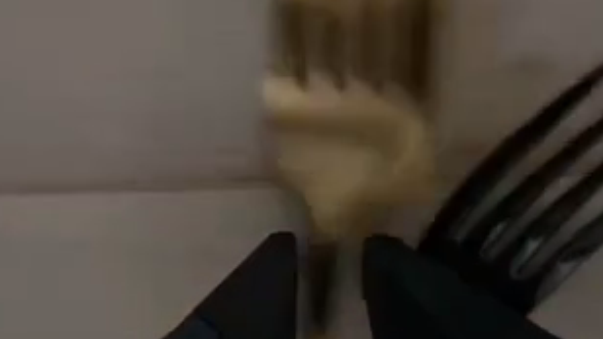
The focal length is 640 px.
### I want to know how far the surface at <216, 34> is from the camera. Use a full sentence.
The depth of the surface at <216, 34> is 11.0cm.

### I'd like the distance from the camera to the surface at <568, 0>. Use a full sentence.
The camera depth at the surface at <568, 0> is 10.0cm.

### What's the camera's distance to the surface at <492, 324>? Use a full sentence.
The depth of the surface at <492, 324> is 7.2cm.

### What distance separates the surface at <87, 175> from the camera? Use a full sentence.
Relative to the camera, the surface at <87, 175> sits at a depth of 12.1cm.

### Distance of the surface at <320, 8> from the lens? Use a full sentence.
The z-distance from the camera to the surface at <320, 8> is 10.6cm.

